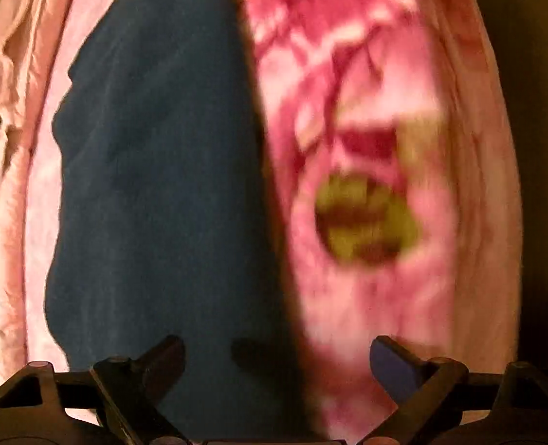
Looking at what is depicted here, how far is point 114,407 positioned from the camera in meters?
0.066

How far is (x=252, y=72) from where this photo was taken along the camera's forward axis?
0.675ft

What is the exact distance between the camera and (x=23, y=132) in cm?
61.4

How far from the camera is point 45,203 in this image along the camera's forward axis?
1.791ft

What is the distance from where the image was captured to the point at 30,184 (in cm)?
62.4

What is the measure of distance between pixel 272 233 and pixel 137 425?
131mm

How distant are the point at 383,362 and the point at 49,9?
0.986 meters

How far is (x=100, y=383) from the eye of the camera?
7.5 cm

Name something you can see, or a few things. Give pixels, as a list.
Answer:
- bedspread (372,122)

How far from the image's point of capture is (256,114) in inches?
7.85

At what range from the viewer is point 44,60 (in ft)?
2.132

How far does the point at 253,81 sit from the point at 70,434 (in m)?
0.197

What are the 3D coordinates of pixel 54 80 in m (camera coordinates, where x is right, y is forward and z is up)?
(-0.459, 0.627, 0.312)

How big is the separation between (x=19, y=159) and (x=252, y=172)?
0.671 m

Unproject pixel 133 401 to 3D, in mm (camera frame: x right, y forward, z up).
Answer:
(-31, 68, -39)
